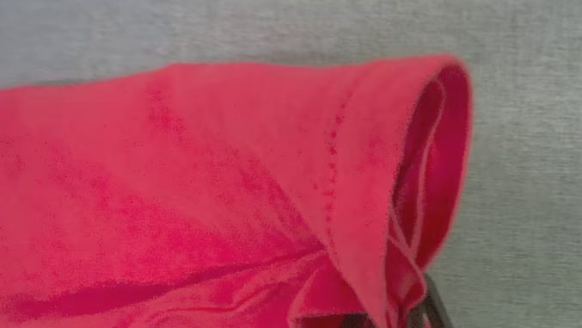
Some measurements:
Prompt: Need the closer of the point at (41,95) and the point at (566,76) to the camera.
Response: point at (566,76)

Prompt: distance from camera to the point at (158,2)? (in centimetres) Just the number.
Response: 19.1

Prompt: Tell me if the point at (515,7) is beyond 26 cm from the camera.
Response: No.

